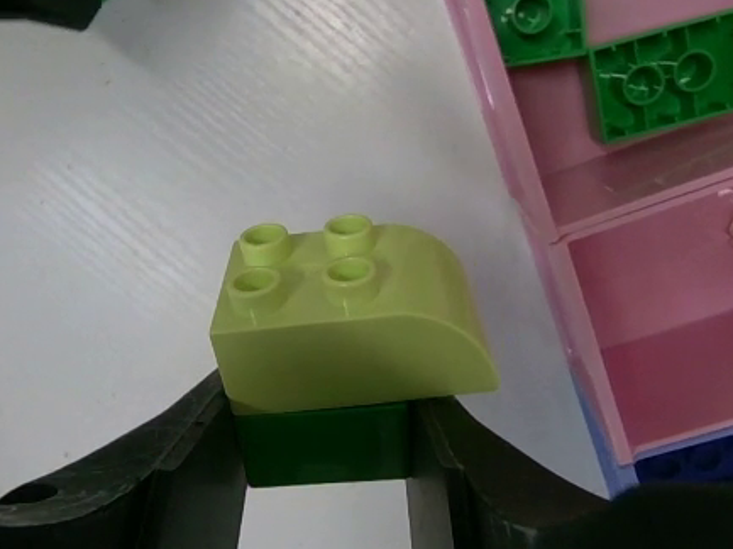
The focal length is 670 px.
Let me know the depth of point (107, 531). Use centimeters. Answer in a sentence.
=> Point (107, 531) has a depth from the camera of 6.1 cm.
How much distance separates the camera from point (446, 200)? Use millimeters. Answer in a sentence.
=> Point (446, 200) is at a depth of 257 mm.
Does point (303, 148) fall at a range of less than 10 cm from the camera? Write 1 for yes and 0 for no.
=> 0
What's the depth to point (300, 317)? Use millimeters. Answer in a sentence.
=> Point (300, 317) is at a depth of 110 mm.
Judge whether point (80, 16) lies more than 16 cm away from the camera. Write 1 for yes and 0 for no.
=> 1
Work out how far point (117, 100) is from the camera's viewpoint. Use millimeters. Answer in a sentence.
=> From where the picture was taken, point (117, 100) is about 254 mm away.
